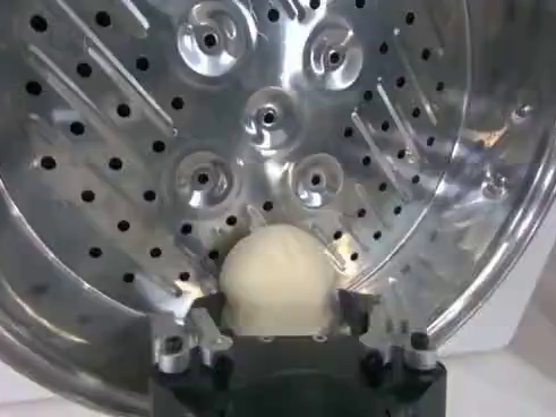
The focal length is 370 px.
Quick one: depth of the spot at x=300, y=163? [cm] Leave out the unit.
22.7

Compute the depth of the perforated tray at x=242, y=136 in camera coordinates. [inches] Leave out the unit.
8.2

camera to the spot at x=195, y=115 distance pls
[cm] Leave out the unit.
19.4

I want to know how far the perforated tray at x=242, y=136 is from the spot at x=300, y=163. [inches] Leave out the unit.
1.6

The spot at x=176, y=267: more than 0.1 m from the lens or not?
yes

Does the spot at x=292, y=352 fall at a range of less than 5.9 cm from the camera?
no

